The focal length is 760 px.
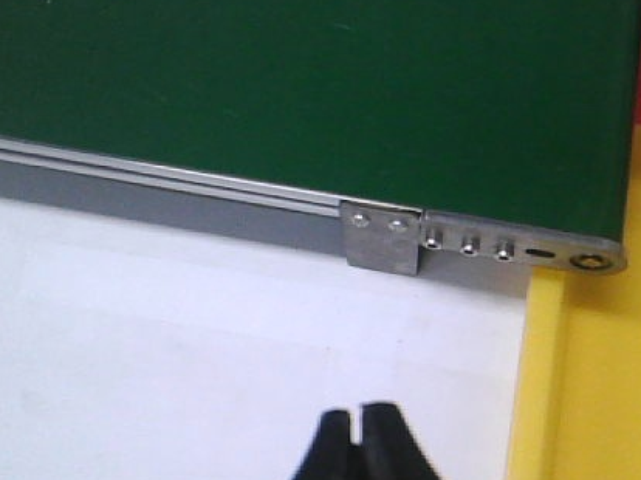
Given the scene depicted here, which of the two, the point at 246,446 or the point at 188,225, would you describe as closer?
the point at 246,446

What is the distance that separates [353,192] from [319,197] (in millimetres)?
14

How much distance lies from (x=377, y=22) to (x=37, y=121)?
0.148 metres

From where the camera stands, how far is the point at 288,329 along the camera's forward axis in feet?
1.169

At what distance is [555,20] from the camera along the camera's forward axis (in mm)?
315

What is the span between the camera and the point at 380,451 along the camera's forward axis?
0.096m

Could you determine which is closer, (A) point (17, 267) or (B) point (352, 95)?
(B) point (352, 95)

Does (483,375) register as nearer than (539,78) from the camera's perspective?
No

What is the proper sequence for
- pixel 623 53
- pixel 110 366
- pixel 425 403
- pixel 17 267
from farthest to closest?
pixel 17 267 → pixel 110 366 → pixel 425 403 → pixel 623 53

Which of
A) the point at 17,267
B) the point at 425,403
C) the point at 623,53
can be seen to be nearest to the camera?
the point at 623,53

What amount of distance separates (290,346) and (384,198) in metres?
0.095

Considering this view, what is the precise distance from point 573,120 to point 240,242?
6.59 inches

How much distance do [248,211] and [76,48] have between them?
106 millimetres

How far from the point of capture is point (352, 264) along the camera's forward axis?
36.0cm

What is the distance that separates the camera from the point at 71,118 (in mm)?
326

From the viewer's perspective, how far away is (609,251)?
0.910 ft

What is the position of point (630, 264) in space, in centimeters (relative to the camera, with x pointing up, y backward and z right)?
(-1.1, -34.0, 14.2)

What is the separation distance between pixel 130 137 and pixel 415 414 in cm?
17.0

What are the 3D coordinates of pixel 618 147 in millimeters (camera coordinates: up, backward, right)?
(36, -291, 116)

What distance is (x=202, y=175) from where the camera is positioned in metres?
0.311

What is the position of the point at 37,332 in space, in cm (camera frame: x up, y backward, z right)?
(-4.4, -36.9, -13.3)

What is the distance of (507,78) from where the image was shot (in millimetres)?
308

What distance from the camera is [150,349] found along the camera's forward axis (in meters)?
0.359
